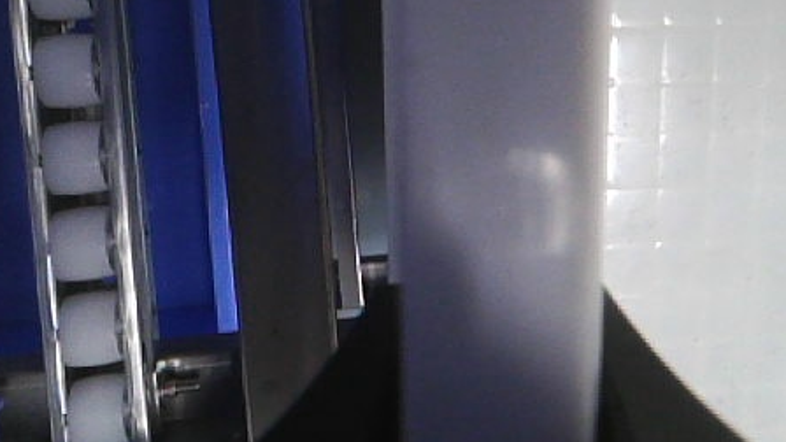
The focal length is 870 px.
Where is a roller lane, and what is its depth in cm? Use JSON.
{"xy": [69, 97], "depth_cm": 34.9}
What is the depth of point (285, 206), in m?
0.336
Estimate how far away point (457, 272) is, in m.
0.079
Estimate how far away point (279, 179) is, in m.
0.336
